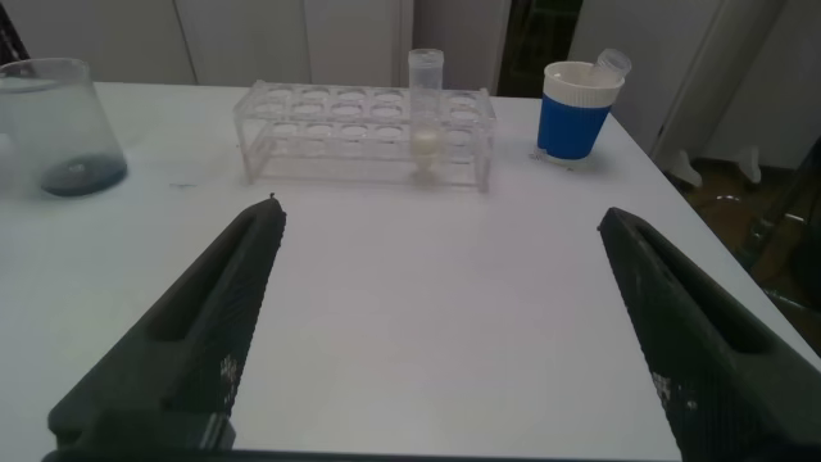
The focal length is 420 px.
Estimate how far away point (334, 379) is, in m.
0.25
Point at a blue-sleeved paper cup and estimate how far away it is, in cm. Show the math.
Position in the image: (577, 103)
Endpoints: (574, 160), (585, 63)
Size in the image = √((585 − 574)² + (160 − 63)²) = 98 px
True size ≈ 10.3 cm
Distance from the camera = focal length × true size ÷ size in the image = 420 × 10.3 ÷ 98 = 44.1 cm
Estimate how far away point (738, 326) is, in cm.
8.1
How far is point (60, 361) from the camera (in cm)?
25.6
